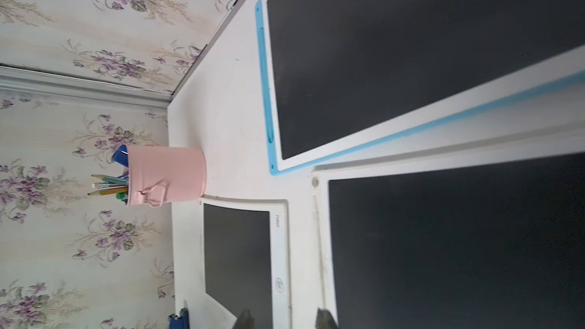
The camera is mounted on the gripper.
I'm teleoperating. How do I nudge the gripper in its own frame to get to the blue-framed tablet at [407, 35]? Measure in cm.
Right 7.7 centimetres, up 8.6 centimetres, forward 11.8 centimetres.
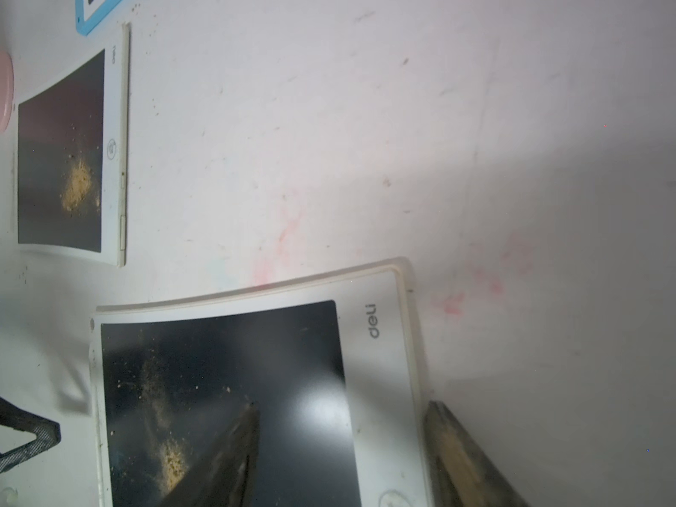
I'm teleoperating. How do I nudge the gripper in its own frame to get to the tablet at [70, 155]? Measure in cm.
Left 20.9 centimetres, up 5.3 centimetres, forward 16.9 centimetres.
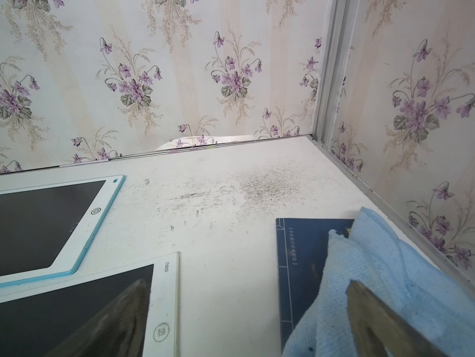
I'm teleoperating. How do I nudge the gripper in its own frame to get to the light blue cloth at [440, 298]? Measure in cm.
Right 17.5 centimetres, down 8.1 centimetres, forward 5.3 centimetres.
